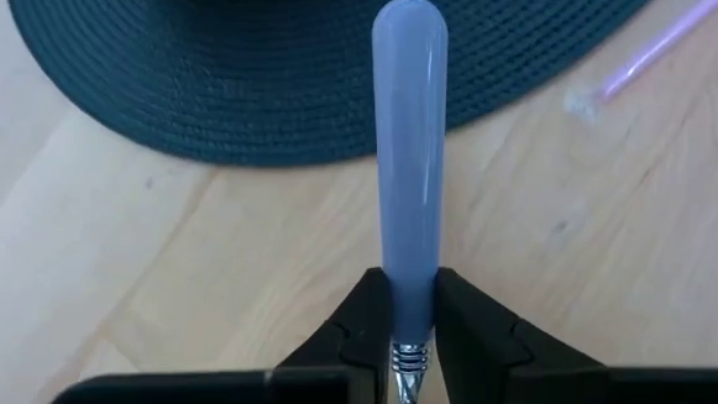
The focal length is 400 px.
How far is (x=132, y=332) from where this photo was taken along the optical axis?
0.539 feet

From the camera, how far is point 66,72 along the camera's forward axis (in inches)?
7.94

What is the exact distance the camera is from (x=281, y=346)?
0.149 m

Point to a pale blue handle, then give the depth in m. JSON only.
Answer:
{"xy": [407, 147], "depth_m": 0.086}

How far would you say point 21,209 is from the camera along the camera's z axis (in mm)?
193

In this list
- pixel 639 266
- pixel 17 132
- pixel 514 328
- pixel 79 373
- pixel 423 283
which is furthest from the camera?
pixel 17 132

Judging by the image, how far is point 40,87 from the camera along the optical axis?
0.676ft

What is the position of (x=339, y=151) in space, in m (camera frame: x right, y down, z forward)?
(-0.008, -0.020, 0.158)

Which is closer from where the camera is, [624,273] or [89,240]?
[624,273]

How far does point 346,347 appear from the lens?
64 millimetres

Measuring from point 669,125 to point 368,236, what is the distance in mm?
111

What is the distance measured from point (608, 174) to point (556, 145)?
0.065 feet

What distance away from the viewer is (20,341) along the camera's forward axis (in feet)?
0.579

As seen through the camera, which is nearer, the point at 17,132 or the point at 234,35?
the point at 234,35

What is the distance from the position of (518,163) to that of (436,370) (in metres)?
0.078

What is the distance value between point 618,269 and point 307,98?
130 millimetres

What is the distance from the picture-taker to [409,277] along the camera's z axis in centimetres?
9.5

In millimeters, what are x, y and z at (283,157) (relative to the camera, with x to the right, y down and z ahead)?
(-30, -18, 164)
